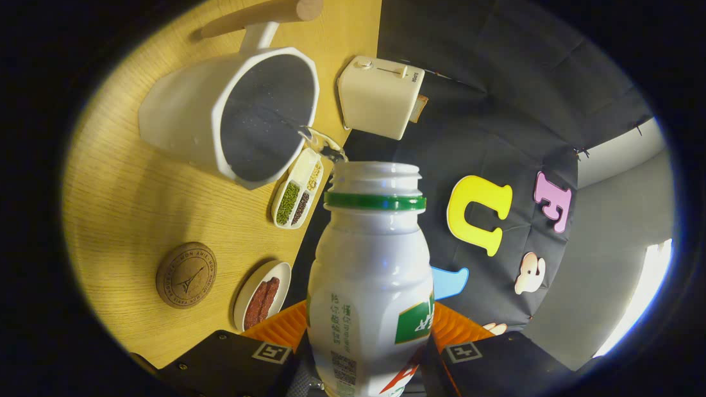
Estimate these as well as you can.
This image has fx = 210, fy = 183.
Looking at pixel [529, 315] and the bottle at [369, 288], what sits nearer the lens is the bottle at [369, 288].
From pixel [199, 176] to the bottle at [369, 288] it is 17.6cm.
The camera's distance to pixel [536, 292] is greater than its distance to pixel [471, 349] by 52.2cm.
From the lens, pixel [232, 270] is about 22.4cm away.
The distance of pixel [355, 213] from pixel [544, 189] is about 97.0cm.
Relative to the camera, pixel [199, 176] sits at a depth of 15.0cm.
